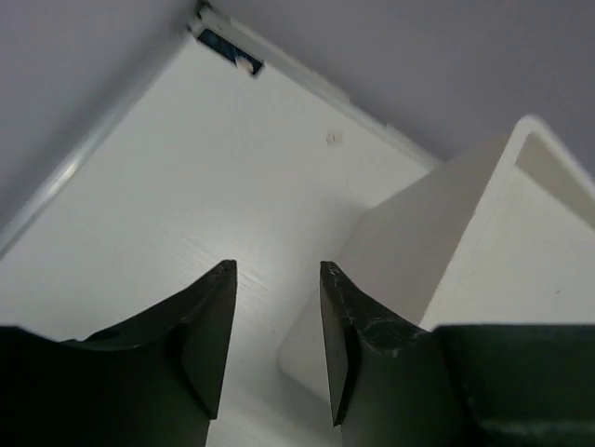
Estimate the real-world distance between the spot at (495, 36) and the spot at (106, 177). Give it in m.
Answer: 0.500
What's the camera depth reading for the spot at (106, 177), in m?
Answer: 0.468
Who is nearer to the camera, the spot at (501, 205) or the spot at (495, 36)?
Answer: spot at (501, 205)
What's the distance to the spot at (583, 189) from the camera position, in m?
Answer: 0.320
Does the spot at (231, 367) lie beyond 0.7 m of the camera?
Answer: no
